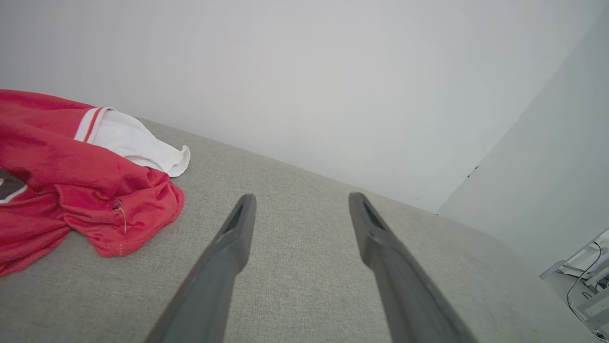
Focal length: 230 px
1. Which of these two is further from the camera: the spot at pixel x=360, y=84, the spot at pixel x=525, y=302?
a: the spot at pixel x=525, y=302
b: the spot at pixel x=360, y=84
b
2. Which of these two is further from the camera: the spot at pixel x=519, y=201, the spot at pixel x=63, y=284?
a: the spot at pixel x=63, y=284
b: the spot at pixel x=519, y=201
b
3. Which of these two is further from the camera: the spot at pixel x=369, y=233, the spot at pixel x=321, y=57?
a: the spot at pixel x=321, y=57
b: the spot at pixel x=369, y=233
a
